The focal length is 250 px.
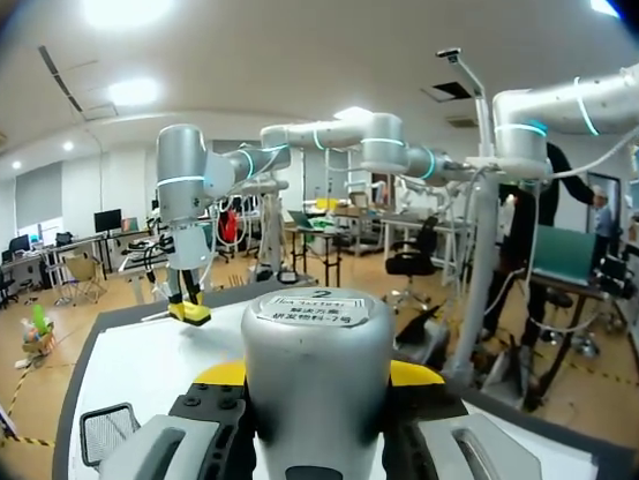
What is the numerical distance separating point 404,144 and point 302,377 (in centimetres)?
72.2

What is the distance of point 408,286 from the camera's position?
2.31 meters

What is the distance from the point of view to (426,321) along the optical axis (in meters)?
1.17

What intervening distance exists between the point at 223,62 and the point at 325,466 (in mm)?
3059

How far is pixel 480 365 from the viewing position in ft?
3.12

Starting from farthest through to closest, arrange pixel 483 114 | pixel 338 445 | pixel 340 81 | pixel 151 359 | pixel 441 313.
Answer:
pixel 340 81
pixel 441 313
pixel 483 114
pixel 151 359
pixel 338 445

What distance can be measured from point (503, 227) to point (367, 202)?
143.99 inches

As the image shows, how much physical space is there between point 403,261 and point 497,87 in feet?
8.50

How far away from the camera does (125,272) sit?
1.11m

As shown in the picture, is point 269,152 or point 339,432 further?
point 269,152

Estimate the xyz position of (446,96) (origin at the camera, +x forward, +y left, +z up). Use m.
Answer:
(2.701, -1.788, 2.093)

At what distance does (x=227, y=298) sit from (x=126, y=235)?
14.039 feet

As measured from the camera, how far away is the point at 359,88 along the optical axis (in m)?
2.92

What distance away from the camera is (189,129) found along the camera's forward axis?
0.39 meters

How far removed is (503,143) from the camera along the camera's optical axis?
356 mm

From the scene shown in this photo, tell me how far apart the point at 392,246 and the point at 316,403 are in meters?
3.90

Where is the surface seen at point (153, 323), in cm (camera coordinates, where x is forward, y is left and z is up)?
(51.8, 44.7, -21.5)

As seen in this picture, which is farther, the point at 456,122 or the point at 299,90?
the point at 456,122

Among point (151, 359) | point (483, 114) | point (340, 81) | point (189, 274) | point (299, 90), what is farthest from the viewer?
point (299, 90)

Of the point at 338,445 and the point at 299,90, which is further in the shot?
the point at 299,90

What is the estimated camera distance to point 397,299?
2384 millimetres

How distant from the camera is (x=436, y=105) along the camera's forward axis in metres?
3.10

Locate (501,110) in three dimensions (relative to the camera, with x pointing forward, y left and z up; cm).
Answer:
(34.4, -36.7, 27.6)
